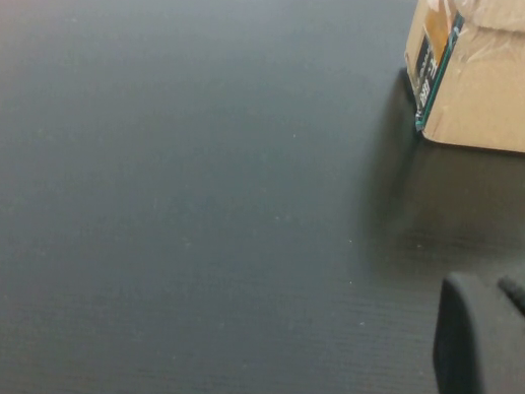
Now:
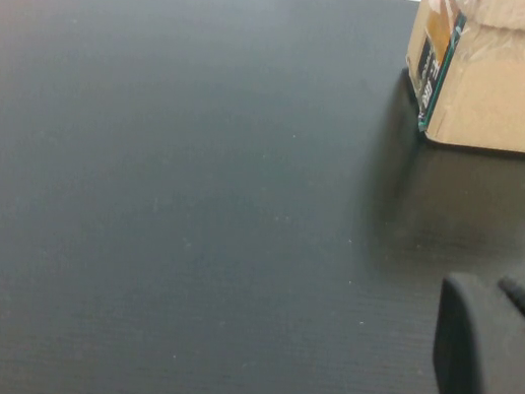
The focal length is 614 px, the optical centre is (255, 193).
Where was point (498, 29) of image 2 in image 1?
[496, 31]
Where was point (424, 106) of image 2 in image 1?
[422, 104]
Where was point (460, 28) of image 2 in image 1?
[458, 29]
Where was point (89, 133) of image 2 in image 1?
[87, 132]
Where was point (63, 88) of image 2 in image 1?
[61, 87]
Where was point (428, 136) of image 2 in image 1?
[425, 136]
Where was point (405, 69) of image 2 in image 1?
[403, 66]
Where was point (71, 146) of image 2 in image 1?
[69, 146]
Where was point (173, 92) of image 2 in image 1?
[171, 92]
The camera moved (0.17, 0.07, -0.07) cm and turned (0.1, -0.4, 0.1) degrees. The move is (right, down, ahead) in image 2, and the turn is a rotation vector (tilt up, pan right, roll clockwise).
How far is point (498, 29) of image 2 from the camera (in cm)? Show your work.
Match in image 1: (496, 31)
Lens distortion: small
With the camera's turn undone = (496, 31) rotated by (-0.1, 0.4, -0.1) degrees = (501, 31)
Parallax in x = 501 - 498 = 3 px, too small to triangulate
Estimated depth ~ 33.3 cm
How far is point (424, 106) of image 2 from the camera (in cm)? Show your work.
Match in image 1: (422, 104)
Lens distortion: small
With the camera's turn undone = (422, 104) rotated by (-0.1, 0.4, -0.1) degrees = (426, 105)
Parallax in x = 426 - 424 = 2 px, too small to triangulate
Estimated depth ~ 39.1 cm
